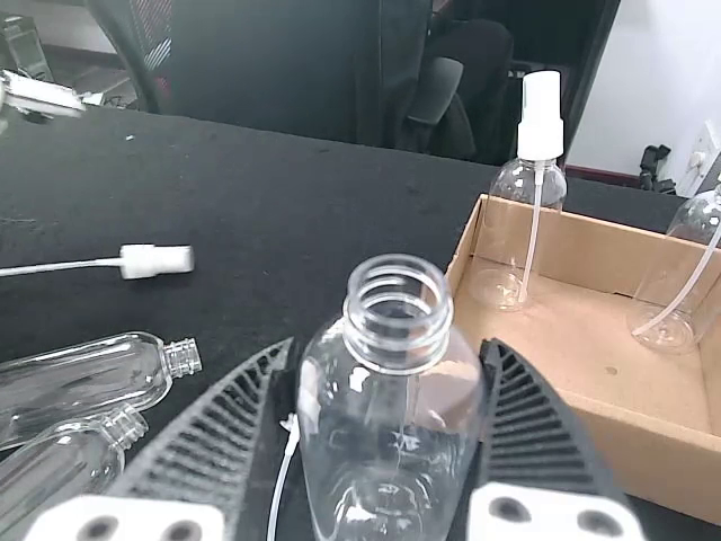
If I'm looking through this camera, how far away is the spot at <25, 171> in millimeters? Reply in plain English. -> About 418 millimeters.
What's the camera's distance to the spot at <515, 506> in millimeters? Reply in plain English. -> Depth: 78 millimeters.
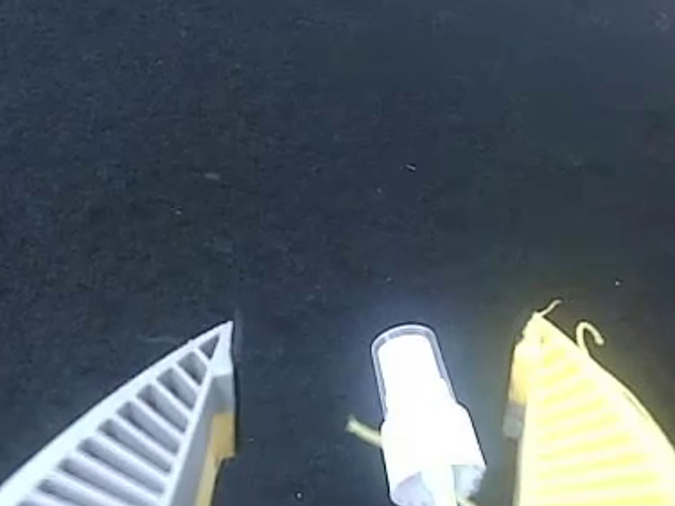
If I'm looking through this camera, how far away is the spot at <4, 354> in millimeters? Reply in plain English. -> About 216 millimeters.
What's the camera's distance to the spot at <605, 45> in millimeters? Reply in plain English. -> Depth: 346 millimeters.
